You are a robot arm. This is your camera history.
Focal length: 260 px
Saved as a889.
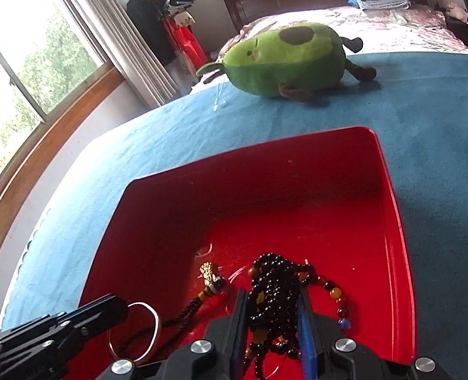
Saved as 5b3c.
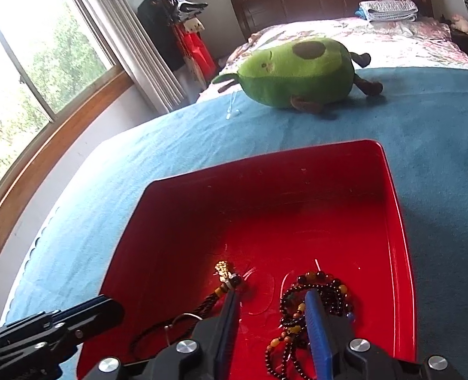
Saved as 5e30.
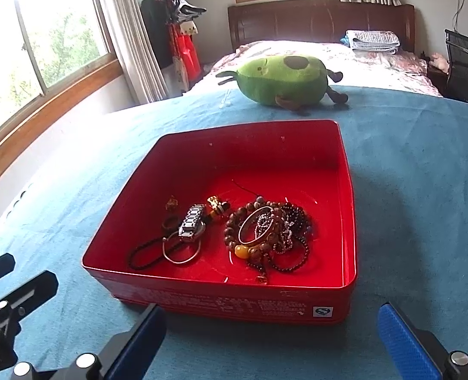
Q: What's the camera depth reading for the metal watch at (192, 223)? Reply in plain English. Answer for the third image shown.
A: Maybe 11.3 inches.
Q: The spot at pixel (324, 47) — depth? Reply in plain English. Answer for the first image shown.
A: 11.9 inches.
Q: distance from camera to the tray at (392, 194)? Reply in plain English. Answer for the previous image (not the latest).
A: Somewhere near 6.0 inches.
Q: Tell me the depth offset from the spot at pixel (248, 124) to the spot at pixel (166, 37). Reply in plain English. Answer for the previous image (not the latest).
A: Roughly 58.1 inches farther from the camera.
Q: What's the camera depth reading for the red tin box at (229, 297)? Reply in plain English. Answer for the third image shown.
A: 7.1 inches.
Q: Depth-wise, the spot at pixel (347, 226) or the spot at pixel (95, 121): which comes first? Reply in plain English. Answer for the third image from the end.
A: It looks like the spot at pixel (347, 226) is nearer.
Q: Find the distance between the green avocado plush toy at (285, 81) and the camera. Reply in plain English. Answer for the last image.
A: The depth is 18.0 inches.
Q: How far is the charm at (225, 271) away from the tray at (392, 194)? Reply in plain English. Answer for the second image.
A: Looks like 6.3 inches.
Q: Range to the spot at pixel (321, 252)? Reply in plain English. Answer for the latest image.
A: About 9.6 inches from the camera.
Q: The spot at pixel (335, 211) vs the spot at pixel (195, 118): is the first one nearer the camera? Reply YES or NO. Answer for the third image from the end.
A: YES
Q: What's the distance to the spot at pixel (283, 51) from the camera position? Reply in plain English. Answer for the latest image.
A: The depth is 78.8 inches.
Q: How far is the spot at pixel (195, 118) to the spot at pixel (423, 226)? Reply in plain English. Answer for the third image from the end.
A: That's roughly 16.1 inches.
